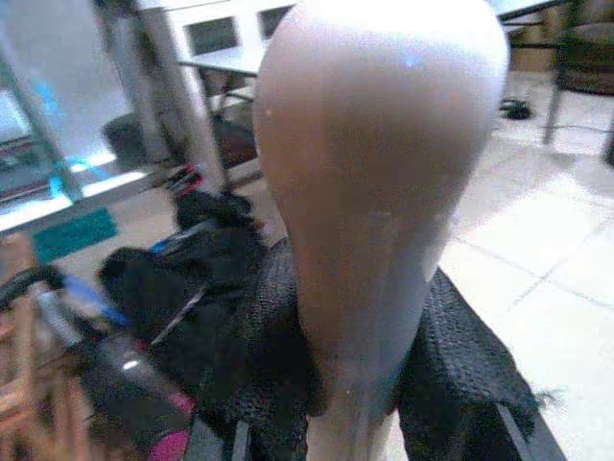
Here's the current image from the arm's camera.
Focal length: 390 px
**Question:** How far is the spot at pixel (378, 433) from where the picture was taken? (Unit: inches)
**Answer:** ~3.1 inches

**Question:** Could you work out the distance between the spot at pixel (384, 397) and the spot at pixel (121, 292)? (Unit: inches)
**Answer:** ~36.9 inches

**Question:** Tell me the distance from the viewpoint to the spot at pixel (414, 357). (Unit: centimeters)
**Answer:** ~6.2 centimeters

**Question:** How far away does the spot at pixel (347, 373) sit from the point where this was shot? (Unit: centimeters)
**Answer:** ~6.2 centimeters

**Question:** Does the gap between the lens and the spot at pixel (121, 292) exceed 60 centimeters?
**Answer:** yes

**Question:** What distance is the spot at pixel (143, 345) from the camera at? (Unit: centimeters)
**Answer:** ~83.0 centimeters

